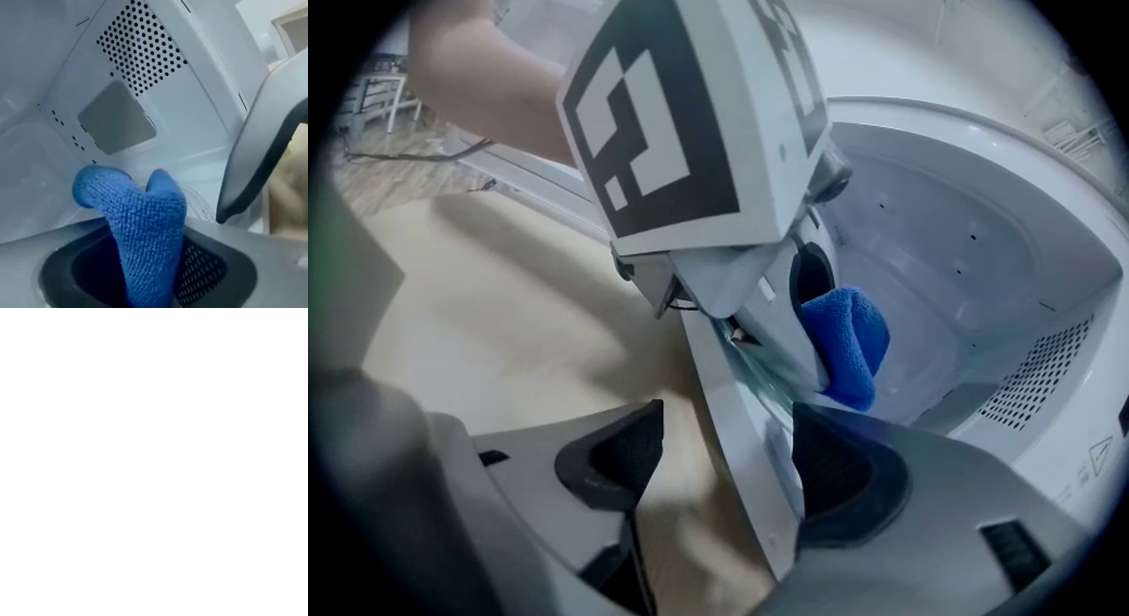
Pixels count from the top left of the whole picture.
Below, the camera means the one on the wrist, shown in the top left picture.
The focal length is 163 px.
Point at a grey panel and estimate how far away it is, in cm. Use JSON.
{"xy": [115, 118], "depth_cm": 18.2}
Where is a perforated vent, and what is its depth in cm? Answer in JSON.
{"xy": [143, 48], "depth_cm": 12.2}
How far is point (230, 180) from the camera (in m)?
0.083
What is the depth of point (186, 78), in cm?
12.1
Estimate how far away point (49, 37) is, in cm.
12.0
